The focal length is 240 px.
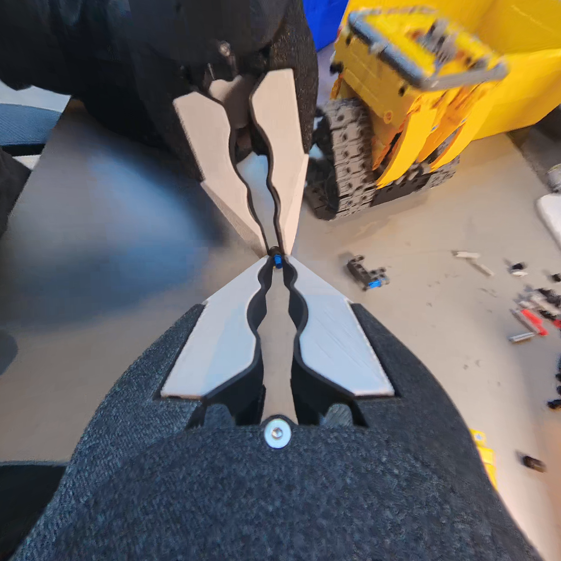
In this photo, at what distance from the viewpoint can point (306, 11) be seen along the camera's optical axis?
0.987ft

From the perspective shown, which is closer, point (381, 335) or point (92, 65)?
point (381, 335)

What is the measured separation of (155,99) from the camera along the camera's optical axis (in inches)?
4.75

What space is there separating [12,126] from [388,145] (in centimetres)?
46.7

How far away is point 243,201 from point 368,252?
0.451 ft

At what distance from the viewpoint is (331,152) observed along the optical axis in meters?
0.21

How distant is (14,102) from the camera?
35.9cm

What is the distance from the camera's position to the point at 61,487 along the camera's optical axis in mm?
47

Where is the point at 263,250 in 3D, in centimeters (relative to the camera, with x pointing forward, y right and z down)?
(15.2, -1.1, -2.0)

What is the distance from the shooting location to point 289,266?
0.406 feet

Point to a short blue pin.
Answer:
[276,261]

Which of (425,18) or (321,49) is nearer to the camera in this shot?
(425,18)

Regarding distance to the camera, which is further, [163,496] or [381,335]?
[381,335]

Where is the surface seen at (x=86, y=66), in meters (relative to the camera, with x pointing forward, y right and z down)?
(0.219, -0.180, -0.199)

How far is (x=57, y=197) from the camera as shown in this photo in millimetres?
204

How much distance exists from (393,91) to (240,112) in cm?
10.3

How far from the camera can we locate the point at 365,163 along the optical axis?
19.6 cm

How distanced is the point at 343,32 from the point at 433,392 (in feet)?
0.79

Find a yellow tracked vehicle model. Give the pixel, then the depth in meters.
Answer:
(410, 121), 0.154 meters
